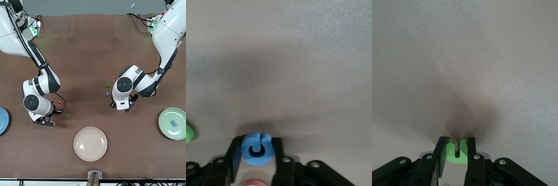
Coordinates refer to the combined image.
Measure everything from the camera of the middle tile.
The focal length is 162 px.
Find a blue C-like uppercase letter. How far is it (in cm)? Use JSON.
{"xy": [255, 149], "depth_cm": 14.7}
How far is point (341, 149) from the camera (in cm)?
15.4
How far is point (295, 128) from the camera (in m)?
0.151
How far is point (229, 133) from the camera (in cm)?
15.5
